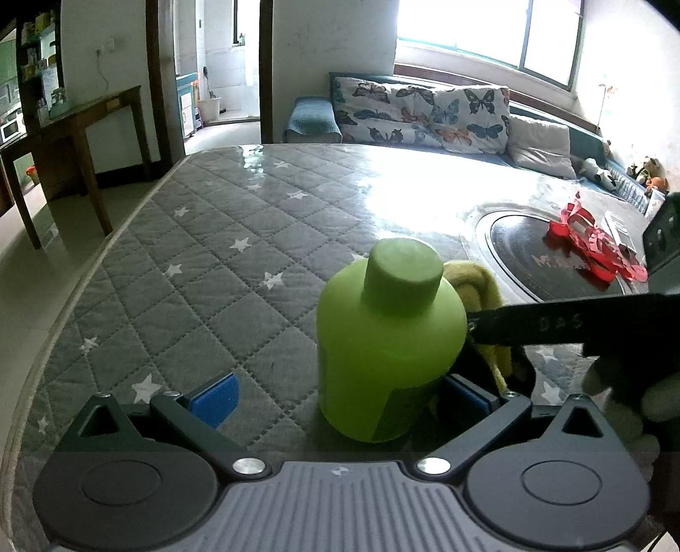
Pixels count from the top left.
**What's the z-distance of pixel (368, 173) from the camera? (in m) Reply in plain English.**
Its depth is about 0.46m.

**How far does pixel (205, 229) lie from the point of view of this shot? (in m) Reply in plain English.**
It's about 0.33m away.

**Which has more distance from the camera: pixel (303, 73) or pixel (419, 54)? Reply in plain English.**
Pixel (419, 54) is deeper.

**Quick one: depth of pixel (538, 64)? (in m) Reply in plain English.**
It's 1.92m away.

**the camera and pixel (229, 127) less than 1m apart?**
nope

